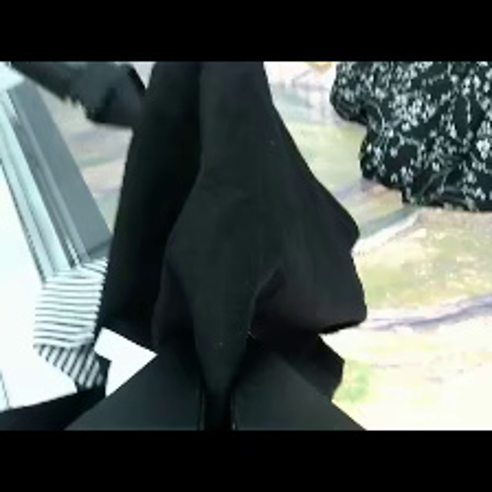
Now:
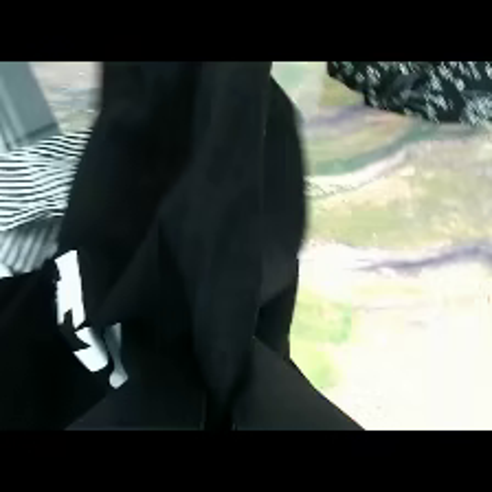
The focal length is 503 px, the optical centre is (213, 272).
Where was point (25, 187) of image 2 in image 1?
[86, 305]
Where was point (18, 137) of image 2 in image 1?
[81, 255]
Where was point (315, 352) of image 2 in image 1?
hidden
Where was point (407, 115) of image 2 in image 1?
[446, 208]
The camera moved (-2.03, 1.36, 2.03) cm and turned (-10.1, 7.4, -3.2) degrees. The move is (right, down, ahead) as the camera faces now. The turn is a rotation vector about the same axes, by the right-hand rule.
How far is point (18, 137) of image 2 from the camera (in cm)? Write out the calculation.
Same point in image 1: (81, 255)
Lens distortion: small
Corrected for the turn = (81, 255) rotated by (10.1, -7.4, 3.2) degrees = (8, 152)
Disparity in y = 152 - 137 = 15 px
Pixels from centre = 152 - 272 = -120 px
Depth = (focal length · move down - pixels from centre · move ahead) / disparity = (503 · 1.36 - (-120) · 2.03) / 15 = (684.08 - (-243.6)) / 15 = 927.68 / 15 = 61.8 cm
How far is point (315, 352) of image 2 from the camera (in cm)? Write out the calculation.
Same point in image 1: hidden, so can't triangulate
Estimated depth ≈ 48.1 cm
